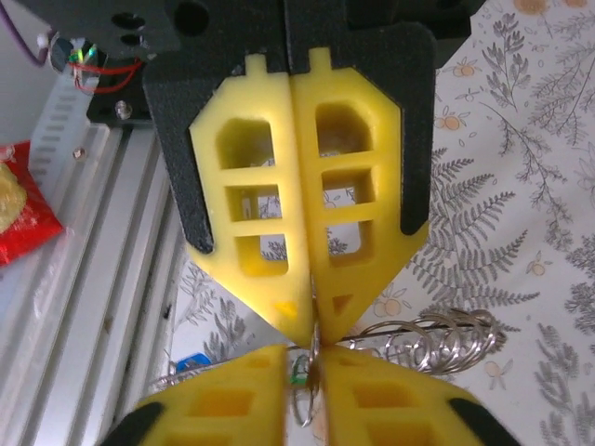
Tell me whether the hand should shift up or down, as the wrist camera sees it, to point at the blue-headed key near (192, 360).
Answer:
down
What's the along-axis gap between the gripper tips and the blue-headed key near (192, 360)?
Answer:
9.9 cm
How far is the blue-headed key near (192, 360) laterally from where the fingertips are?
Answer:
6.7 cm left
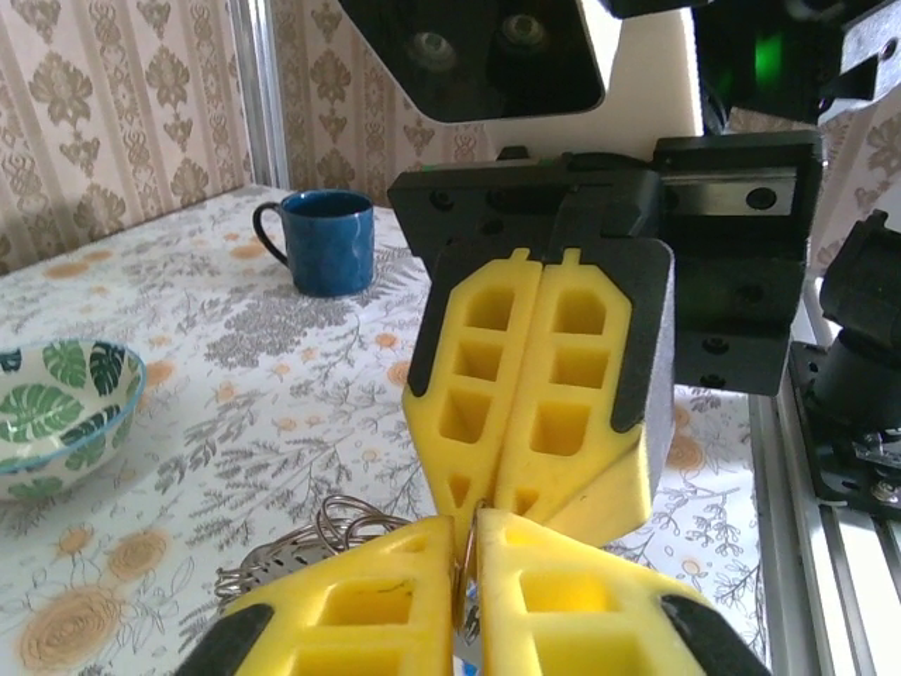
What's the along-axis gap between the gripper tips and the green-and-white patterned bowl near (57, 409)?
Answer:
23.2 cm
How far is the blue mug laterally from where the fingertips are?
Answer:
12.6 cm left
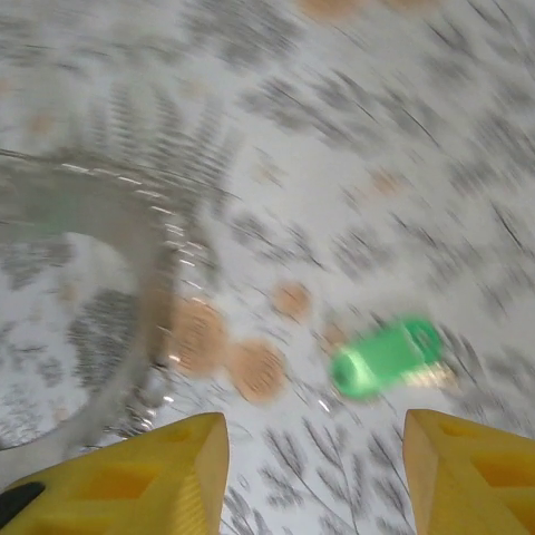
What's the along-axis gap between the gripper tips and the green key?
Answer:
8.1 cm
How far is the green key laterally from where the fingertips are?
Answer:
3.1 cm right
